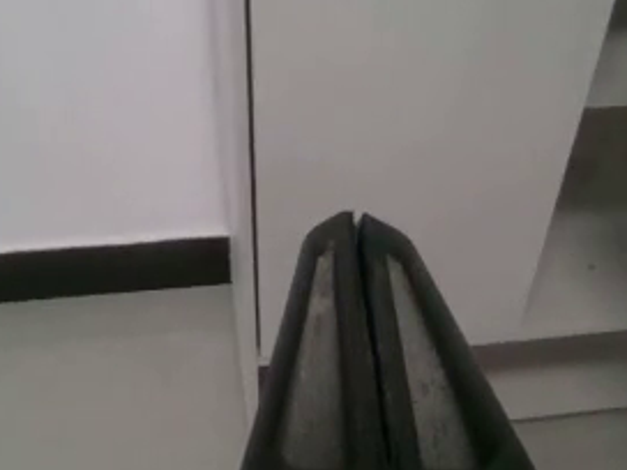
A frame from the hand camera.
At what distance from the camera does the surface at (x=185, y=431) appear (m)? Roughly 0.604 meters.
How far does the surface at (x=97, y=254) sit from the surface at (x=492, y=190) (m)? It's about 0.377 meters.
Kindly provide the distance between the surface at (x=12, y=153) and the surface at (x=38, y=330). In m, please. The distance is about 0.165 meters.
In this picture, how far from the camera is the surface at (x=12, y=153) (m)? Somewhere near 0.617 meters.
Ranking the surface at (x=97, y=254) and the surface at (x=492, y=190) by distance from the camera, which comes out farther? The surface at (x=97, y=254) is deeper.
Q: distance between the surface at (x=229, y=404) and the surface at (x=612, y=323) (m)? Straight line: 0.314 meters.
